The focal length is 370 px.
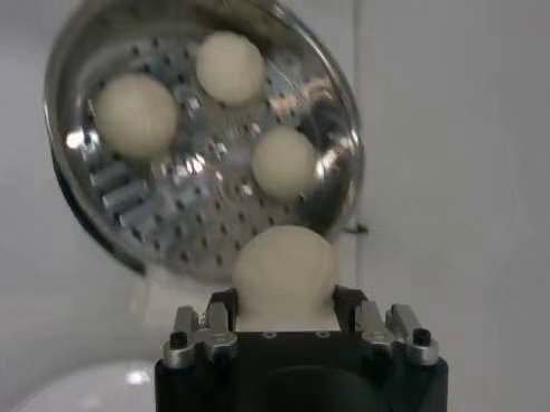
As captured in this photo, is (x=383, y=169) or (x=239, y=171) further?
(x=383, y=169)

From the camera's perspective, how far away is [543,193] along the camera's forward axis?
403 mm

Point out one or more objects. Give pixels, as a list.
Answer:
- held baozi [285, 273]

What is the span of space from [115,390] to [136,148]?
28.5 cm

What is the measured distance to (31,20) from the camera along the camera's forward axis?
491 millimetres

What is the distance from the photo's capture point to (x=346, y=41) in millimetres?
732

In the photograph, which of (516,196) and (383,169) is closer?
(516,196)

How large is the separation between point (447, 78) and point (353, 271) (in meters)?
0.328

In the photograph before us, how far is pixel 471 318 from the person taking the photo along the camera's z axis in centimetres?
44.6

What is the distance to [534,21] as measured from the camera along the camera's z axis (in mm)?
447

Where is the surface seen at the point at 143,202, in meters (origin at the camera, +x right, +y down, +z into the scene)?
(-0.125, -0.004, 0.351)

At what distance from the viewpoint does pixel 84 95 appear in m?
0.346

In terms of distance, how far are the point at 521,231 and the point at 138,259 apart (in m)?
0.409

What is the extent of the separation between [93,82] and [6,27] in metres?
0.242

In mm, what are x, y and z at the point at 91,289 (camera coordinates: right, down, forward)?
(-224, 102, 444)

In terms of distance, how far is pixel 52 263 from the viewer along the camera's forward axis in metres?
0.432

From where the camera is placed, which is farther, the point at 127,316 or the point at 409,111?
the point at 409,111

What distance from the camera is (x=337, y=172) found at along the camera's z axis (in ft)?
1.335
